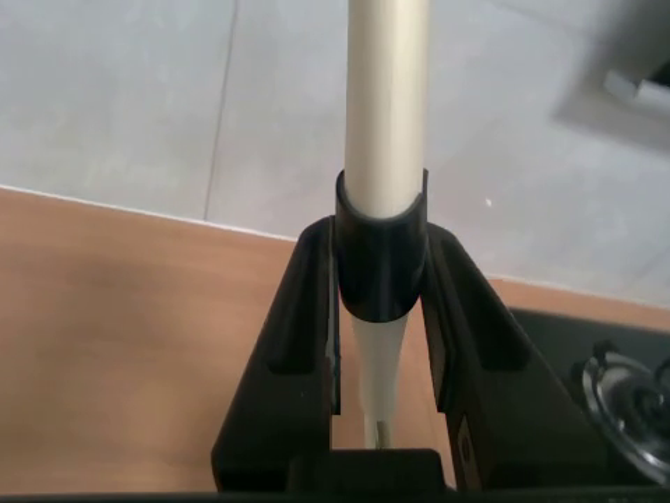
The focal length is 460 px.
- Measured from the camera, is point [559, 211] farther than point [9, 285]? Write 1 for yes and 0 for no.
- 1
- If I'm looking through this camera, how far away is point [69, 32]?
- 52.1 cm
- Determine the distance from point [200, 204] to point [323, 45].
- 29.9 cm
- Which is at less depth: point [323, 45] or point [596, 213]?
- point [323, 45]
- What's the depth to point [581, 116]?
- 60.2 cm
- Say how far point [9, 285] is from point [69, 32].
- 29.1 cm
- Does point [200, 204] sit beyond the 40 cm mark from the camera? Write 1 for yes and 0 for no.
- 1
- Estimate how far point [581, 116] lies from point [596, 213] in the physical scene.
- 17.9 cm
